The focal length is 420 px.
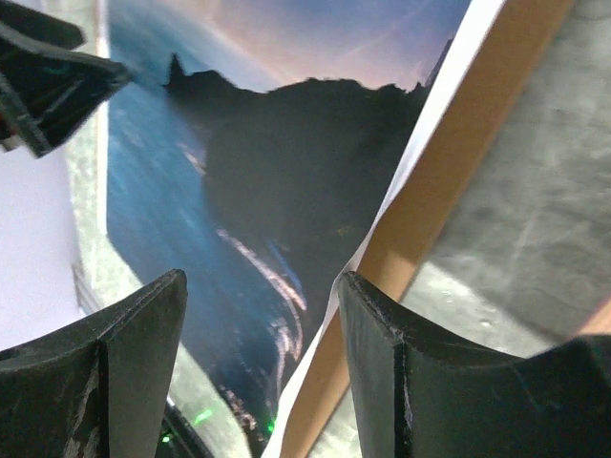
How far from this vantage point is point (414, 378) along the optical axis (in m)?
0.069

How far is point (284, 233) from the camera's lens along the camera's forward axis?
0.214 m

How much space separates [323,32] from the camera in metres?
0.163

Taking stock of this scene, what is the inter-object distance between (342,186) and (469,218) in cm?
5.5

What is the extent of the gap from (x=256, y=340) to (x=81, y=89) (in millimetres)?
195

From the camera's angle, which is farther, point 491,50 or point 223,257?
point 223,257

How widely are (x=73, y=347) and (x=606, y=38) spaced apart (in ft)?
0.457

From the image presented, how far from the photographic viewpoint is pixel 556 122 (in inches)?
4.63

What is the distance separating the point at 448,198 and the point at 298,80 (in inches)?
3.22

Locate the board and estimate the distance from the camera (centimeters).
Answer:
(457,162), 14.0 centimeters

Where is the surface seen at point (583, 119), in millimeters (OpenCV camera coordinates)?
(73, -29, 113)

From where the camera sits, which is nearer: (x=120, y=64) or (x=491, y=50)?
(x=491, y=50)

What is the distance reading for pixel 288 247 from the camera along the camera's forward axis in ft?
0.703

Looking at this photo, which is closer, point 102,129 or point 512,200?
point 512,200

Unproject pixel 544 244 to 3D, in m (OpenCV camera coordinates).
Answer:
(0.071, 0.005, 0.128)

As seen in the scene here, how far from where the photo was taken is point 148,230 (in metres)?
0.341

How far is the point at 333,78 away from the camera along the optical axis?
0.165 meters

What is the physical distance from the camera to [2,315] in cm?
52.6
